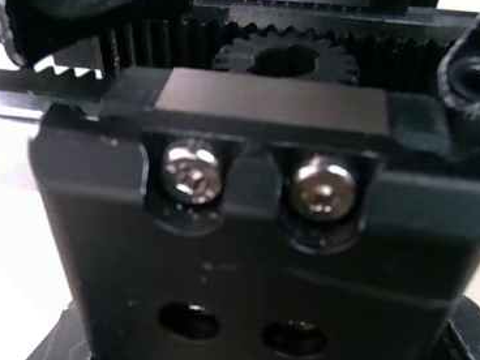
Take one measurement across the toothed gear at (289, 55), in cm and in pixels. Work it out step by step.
Actual span: about 1.5 cm
Edges: (220, 49), (357, 62)
Span in pixels = sqrt((357 - 220)^2 + (62 - 49)^2) = 138 px
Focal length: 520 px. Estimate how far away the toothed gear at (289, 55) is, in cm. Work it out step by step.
Depth = focal length * actual span / span in pixels = 520 * 1.5 / 138 = 5.7 cm
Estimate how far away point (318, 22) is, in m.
0.061
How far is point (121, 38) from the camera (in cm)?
6.2
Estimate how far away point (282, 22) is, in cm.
6.1
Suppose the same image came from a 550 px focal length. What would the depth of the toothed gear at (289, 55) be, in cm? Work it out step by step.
Depth = focal length * actual span / span in pixels = 550 * 1.5 / 138 = 6.0 cm
